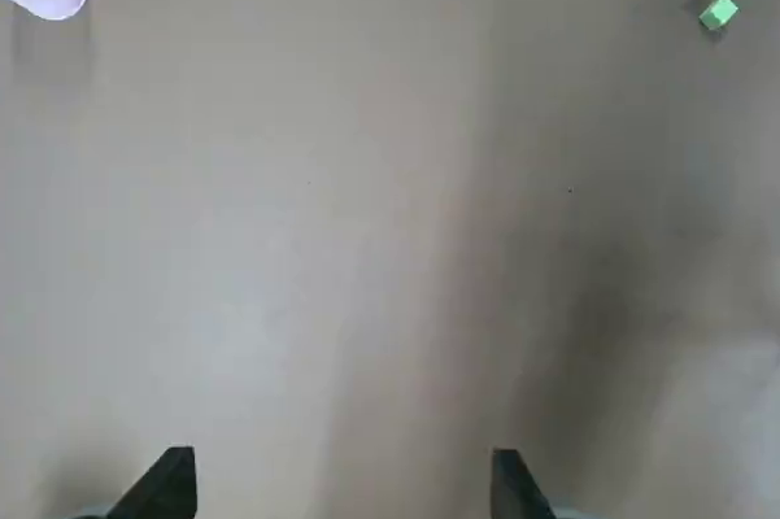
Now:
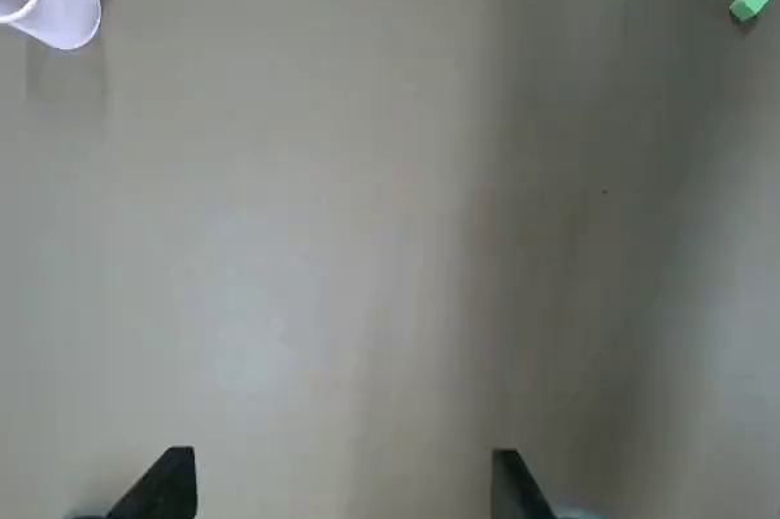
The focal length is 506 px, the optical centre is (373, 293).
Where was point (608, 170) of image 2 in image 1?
[581, 167]
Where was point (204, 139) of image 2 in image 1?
[188, 118]
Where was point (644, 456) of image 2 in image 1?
[607, 447]
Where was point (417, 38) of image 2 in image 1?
[402, 29]
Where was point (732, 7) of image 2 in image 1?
[702, 17]
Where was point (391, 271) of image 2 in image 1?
[368, 257]
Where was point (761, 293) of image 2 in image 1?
[722, 293]
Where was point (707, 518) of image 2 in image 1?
[666, 510]
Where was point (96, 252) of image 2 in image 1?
[75, 226]
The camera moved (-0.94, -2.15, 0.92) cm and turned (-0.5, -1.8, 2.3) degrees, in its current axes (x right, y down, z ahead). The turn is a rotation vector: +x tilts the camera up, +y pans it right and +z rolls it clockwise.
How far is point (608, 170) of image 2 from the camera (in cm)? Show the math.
In image 1: (581, 167)
Lens distortion: small
Without the rotation = (581, 167) rotated by (0.5, 1.8, -2.3) degrees = (595, 152)
Shift in y = 152 - 170 = -18 px
Pixels from centre = 152 - 293 = -141 px
Depth = (focal length · move down - pixels from centre · move ahead) / shift = (506 · (-2.15) - (-141) · 0.92) / (-18) = (-1087.9 - (-129.72)) / (-18) = -958.18 / (-18) = 53.2 cm
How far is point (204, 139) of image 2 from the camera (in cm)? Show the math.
In image 1: (188, 118)
Lens distortion: small
Without the rotation = (188, 118) rotated by (0.5, 1.8, -2.3) degrees = (198, 122)
Shift in y = 122 - 139 = -17 px
Pixels from centre = 122 - 293 = -171 px
Depth = (focal length · move down - pixels from centre · move ahead) / shift = (506 · (-2.15) - (-171) · 0.92) / (-17) = (-1087.9 - (-157.32)) / (-17) = -930.58 / (-17) = 54.7 cm
